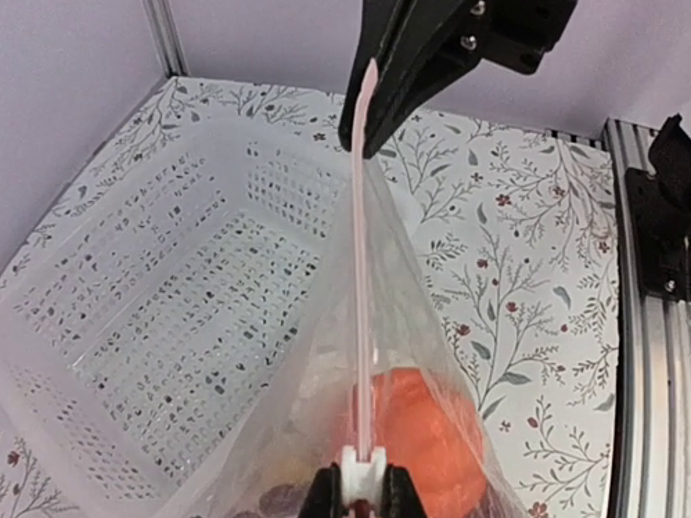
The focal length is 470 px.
the spot at (676,396)/the spot at (259,212) farther from lens: The spot at (259,212).
proximity winner the spot at (86,492) vs the spot at (215,190): The spot at (86,492).
farther of the spot at (86,166) and the spot at (511,348): The spot at (86,166).
the spot at (511,148) camera depth: 578 millimetres.
